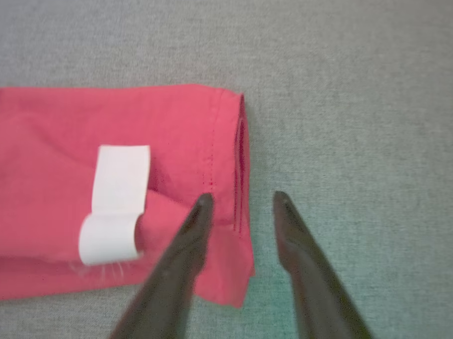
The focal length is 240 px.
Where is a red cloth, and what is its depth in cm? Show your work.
Location: (12, 139)
Edge pixels: (87, 88), (87, 289)
Size in the image = 289 - 88 = 201 px
True size ≈ 12.1 cm
Depth = focal length * true size / size in the image = 240 * 12.1 / 201 = 14.4 cm
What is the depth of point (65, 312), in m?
0.133
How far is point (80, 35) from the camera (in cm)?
17.9
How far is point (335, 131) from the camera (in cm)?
15.6
